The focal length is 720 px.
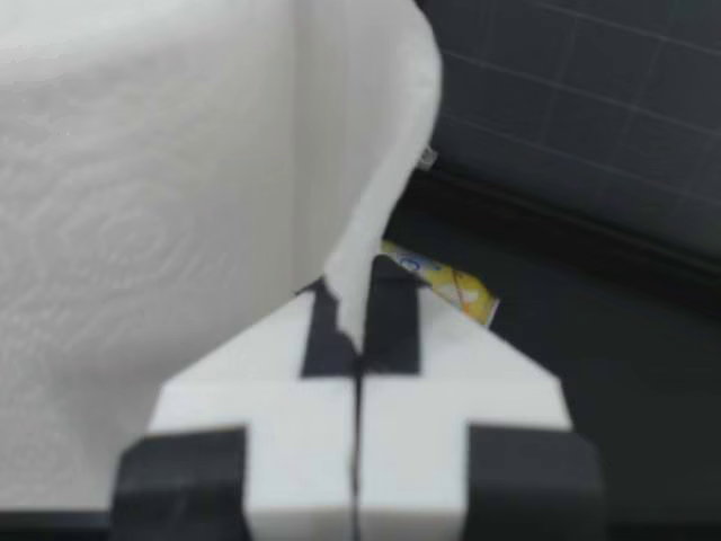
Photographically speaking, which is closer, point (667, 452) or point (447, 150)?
point (667, 452)

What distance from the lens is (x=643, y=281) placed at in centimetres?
51.0

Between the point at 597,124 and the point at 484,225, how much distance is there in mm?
105

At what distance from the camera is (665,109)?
1.517 ft

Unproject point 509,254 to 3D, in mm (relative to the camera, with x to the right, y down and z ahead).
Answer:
(110, -19, 517)

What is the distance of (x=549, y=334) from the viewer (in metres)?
0.461

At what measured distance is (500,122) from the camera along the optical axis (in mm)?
520

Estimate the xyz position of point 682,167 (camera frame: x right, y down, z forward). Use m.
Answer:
(0.219, -0.077, 0.484)

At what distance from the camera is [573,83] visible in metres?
0.478

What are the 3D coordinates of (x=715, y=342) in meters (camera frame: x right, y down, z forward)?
(0.236, 0.040, 0.471)

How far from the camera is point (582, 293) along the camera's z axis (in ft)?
1.626

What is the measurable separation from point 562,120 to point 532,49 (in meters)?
0.055

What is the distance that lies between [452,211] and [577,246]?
0.094 metres

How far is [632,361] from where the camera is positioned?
17.76 inches

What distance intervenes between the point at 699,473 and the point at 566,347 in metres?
0.105

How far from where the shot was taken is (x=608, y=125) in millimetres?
487

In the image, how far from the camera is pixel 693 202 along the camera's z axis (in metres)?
0.497

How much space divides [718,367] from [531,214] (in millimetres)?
165

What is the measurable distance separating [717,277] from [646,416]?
0.147 m
